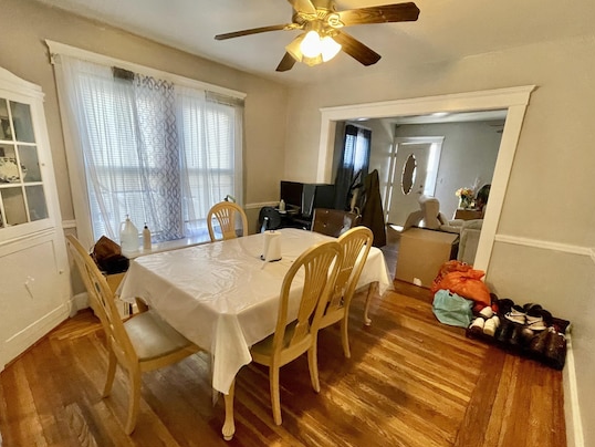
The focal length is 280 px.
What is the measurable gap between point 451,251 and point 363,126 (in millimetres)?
2900

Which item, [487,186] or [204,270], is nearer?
[204,270]

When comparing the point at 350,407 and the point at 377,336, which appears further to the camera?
the point at 377,336

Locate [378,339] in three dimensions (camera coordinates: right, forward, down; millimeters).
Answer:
(660, 2318, 962)

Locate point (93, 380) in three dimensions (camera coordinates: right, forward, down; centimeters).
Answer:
(-127, 163, 98)

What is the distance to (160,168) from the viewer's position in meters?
2.74

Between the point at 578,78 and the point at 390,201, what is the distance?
4.33m

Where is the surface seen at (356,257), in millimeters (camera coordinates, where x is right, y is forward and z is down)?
(355, 1746, 214)

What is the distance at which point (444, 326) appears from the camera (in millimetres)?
2569

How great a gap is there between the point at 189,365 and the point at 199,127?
233 centimetres

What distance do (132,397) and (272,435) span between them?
73cm

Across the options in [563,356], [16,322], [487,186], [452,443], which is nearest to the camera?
[452,443]

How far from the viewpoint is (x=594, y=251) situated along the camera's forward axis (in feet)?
7.40

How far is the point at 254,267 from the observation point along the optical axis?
1.71 m

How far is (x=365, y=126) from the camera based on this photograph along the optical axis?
534 cm

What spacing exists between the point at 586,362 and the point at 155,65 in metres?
3.86

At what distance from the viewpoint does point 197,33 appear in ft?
7.88

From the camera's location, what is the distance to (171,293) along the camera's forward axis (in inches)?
54.6

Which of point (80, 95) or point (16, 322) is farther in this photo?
point (80, 95)

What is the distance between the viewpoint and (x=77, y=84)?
2.16 metres

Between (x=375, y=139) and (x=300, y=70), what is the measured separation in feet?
9.67

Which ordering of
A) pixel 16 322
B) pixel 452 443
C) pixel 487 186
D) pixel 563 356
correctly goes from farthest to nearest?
pixel 487 186, pixel 563 356, pixel 16 322, pixel 452 443

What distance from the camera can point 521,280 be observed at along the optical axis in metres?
2.69
